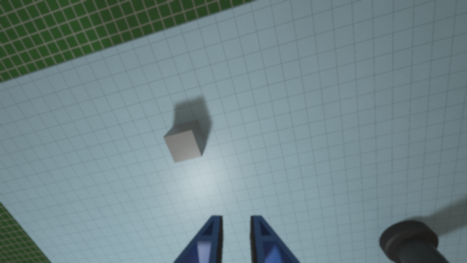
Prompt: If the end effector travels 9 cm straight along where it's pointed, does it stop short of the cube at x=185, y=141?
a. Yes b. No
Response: a

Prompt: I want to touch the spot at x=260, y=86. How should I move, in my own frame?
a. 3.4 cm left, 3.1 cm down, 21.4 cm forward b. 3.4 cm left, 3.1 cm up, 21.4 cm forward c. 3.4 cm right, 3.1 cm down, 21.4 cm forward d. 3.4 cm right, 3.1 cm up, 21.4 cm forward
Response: d

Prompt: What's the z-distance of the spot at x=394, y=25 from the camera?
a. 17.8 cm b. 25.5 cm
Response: b

